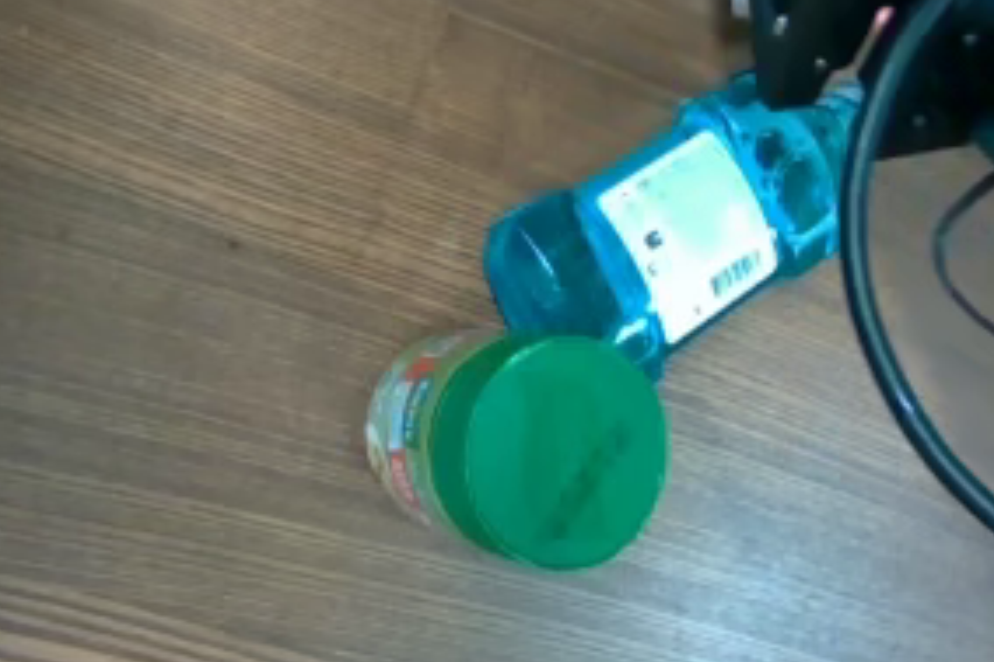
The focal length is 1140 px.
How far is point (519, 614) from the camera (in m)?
0.398
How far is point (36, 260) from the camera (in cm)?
34.6
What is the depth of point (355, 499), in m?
0.378
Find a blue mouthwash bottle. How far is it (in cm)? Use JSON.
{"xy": [631, 253], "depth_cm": 38.8}
